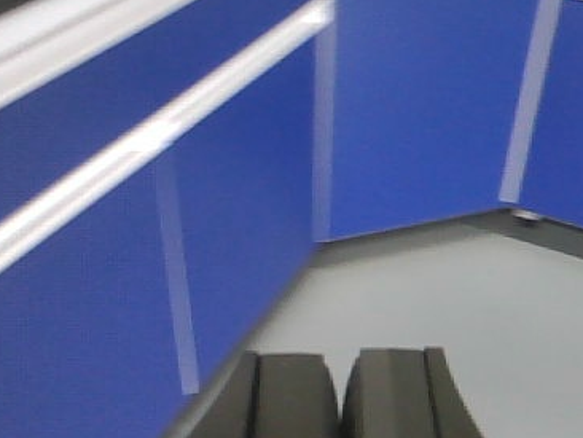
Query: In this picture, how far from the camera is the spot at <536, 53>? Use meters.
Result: 1.267 m
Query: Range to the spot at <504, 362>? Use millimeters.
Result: 1259 mm
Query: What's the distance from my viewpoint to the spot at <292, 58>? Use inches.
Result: 42.8 in
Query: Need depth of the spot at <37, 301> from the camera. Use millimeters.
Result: 748 mm
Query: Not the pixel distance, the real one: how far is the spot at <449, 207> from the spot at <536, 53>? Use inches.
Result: 12.7 in
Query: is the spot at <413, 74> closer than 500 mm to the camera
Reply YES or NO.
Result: NO
